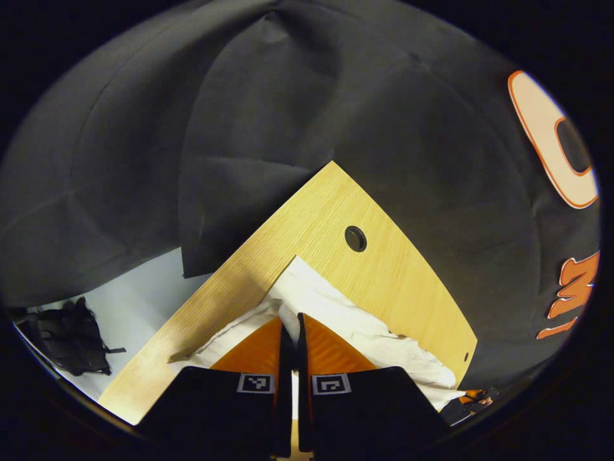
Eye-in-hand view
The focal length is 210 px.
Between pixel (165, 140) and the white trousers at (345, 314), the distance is 46.9 cm.
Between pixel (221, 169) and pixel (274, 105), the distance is 18.4 cm.
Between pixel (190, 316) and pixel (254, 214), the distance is 41.8 cm.
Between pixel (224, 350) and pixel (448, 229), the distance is 49.1 cm.
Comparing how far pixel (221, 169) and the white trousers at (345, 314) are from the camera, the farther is pixel (221, 169).
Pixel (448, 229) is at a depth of 39.2 cm.
